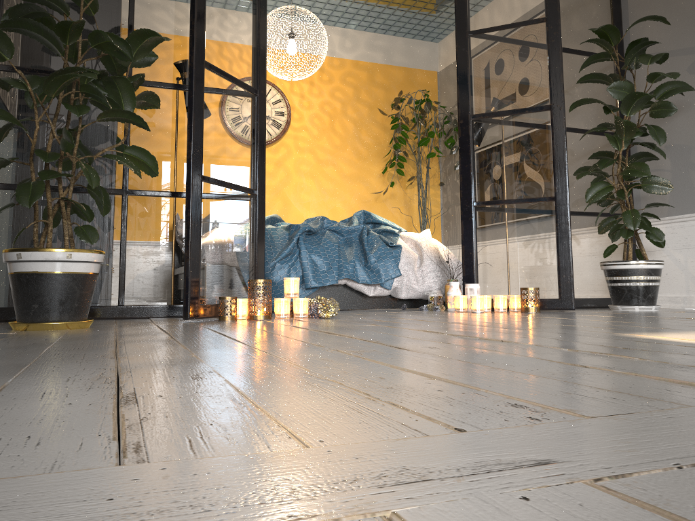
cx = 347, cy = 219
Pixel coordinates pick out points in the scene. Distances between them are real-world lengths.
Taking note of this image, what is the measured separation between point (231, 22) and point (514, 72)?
175 centimetres

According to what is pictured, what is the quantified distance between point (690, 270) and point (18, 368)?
388cm

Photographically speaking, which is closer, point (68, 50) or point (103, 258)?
point (103, 258)

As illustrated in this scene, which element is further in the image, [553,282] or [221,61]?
[553,282]

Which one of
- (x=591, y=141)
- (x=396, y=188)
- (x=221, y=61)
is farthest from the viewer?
(x=396, y=188)

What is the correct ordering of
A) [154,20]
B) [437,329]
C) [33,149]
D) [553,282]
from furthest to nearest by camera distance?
[553,282]
[154,20]
[33,149]
[437,329]

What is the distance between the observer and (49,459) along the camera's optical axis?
0.51m

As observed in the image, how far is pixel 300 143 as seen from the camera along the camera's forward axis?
6232 millimetres

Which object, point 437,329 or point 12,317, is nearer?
point 437,329

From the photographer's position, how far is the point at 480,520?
36 cm

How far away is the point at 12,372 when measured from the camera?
105 centimetres

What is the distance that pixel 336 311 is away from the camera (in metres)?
2.94

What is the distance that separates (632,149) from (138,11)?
11.1 feet

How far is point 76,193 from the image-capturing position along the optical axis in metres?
2.96

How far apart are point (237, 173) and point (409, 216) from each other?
374 cm

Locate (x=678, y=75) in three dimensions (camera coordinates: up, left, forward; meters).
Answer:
(0.76, -1.75, 3.17)

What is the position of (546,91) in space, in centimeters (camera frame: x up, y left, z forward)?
(77, -120, 362)

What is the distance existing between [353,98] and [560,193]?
3420mm

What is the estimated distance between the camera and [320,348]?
56.6 inches

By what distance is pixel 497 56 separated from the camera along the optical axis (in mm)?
3768

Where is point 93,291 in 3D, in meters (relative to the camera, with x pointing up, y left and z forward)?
(-0.28, 0.99, 2.33)

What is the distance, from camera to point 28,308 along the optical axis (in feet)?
7.13

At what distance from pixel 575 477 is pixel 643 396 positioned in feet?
1.35
